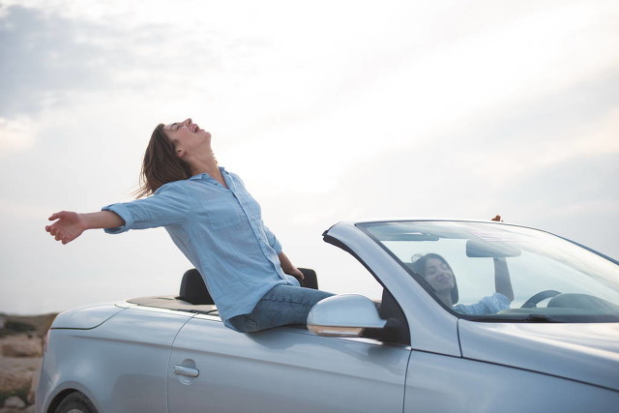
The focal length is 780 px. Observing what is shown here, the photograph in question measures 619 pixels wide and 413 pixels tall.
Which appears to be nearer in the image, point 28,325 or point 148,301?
point 148,301

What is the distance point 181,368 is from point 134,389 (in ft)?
1.18

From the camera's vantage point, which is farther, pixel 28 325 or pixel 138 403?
pixel 28 325

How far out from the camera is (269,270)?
3.74 metres

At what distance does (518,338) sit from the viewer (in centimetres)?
250

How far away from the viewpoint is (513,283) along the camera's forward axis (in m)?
2.99

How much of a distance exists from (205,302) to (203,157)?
0.79m

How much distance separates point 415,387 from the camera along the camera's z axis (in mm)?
2584

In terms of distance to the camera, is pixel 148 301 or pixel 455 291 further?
pixel 148 301

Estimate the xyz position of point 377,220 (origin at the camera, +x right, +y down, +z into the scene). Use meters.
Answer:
(0.29, 0.06, 3.25)

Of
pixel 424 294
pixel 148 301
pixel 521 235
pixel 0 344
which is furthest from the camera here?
pixel 0 344

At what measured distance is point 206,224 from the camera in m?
3.68

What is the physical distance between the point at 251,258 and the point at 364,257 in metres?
0.93

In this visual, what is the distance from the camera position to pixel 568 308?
2.85 metres

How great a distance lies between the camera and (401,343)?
2.73 meters

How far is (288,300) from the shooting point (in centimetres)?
337

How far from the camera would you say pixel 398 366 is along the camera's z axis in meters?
2.66

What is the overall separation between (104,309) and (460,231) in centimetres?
198

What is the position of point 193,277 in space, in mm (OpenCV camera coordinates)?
(-639, 391, 4289)

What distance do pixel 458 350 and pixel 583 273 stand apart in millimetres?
879

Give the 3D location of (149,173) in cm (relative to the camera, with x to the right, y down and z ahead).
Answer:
(-86, -18, 415)

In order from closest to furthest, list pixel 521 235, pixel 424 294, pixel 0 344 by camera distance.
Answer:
pixel 424 294
pixel 521 235
pixel 0 344

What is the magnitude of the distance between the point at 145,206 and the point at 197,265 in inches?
19.3
